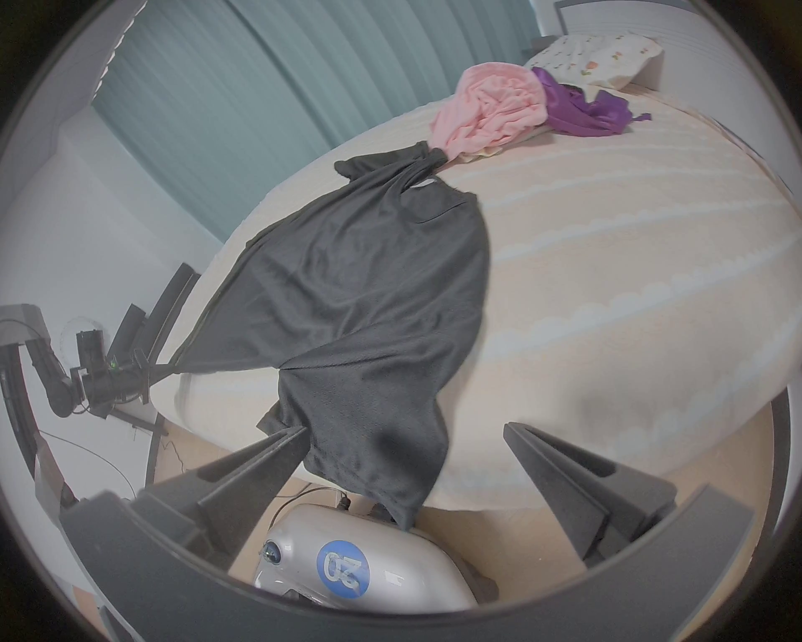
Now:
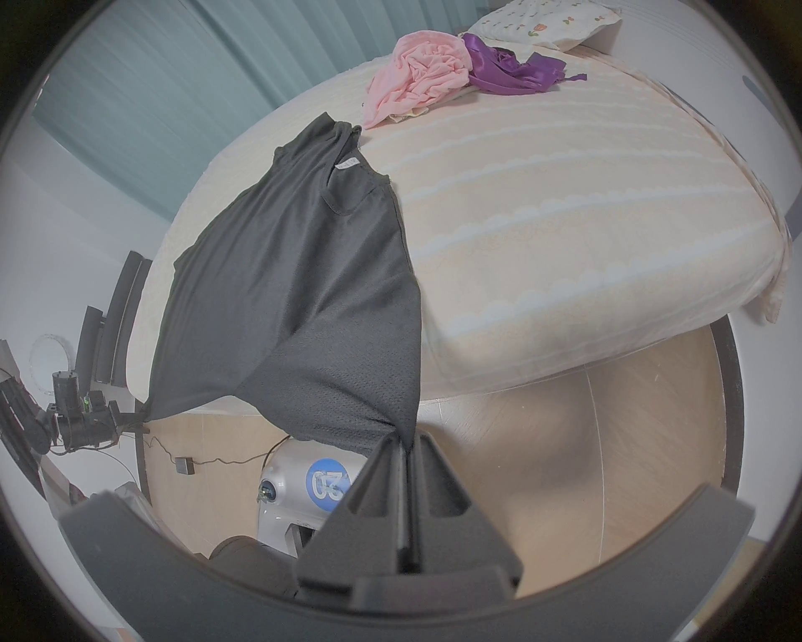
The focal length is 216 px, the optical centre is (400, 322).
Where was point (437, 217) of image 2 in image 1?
[544, 288]
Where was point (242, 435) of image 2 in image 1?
hidden
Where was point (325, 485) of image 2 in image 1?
[339, 569]
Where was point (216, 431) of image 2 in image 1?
hidden
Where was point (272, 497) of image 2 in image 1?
[276, 560]
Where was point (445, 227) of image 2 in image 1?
[558, 306]
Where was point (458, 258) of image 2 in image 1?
[579, 357]
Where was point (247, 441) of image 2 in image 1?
hidden
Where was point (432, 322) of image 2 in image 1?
hidden
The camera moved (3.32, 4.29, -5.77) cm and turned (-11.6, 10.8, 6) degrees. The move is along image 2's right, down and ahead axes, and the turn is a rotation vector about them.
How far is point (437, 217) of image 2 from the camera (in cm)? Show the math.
Same point in image 1: (544, 288)
Lens distortion: too large to triangulate
Depth by eye ~ 19.7 cm
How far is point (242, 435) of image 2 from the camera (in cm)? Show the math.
Same point in image 1: hidden, so can't triangulate
Depth by eye ~ 71.1 cm
